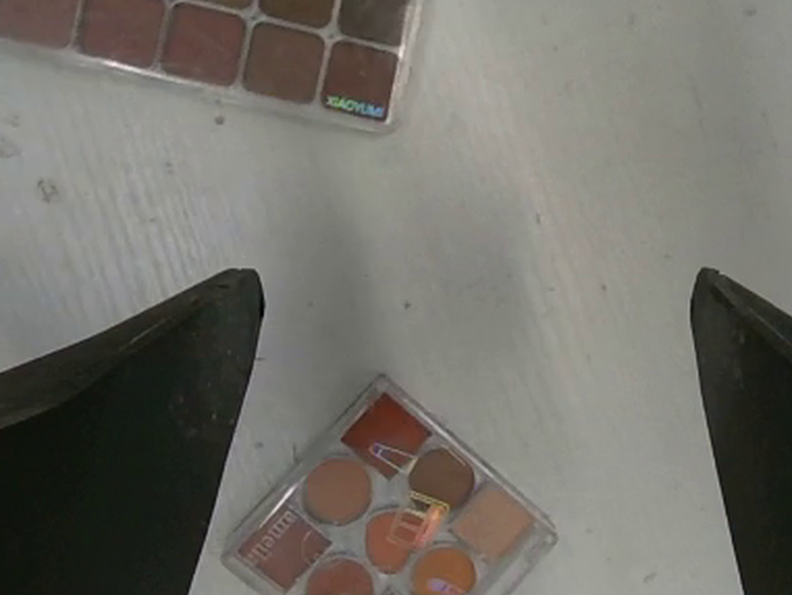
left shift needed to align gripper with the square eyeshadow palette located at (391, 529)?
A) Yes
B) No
A

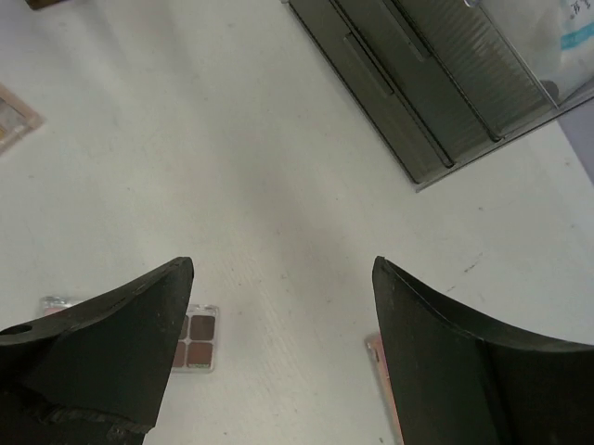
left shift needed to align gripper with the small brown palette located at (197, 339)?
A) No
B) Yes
B

